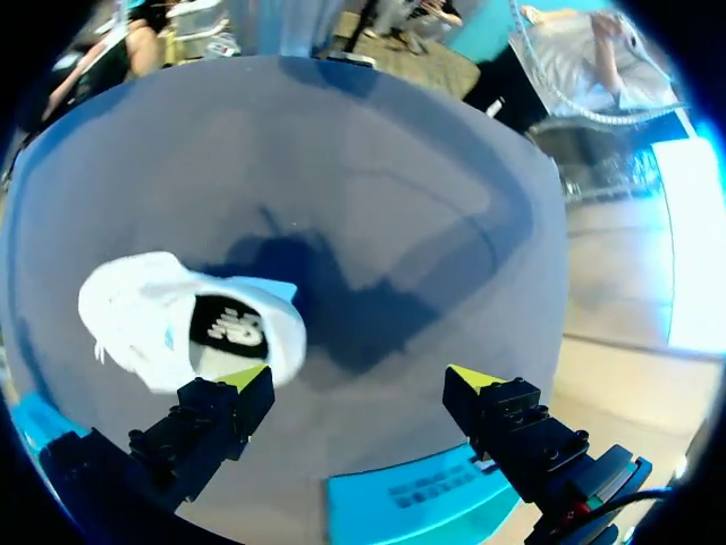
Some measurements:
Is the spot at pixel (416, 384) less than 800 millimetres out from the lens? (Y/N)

Y

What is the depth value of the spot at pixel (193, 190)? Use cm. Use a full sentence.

In this image, the depth of the spot at pixel (193, 190) is roughly 22 centimetres.

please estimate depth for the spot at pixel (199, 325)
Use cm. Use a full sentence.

The spot at pixel (199, 325) appears at a camera distance of 19 centimetres.

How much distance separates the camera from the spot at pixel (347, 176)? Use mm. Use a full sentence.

The range from the camera to the spot at pixel (347, 176) is 272 millimetres.

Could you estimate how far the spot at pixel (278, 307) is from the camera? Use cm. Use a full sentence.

From the lens, the spot at pixel (278, 307) is about 17 centimetres away.

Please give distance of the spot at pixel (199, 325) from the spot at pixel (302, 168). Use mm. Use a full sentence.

The estimated distance from the spot at pixel (302, 168) to the spot at pixel (199, 325) is 205 millimetres.

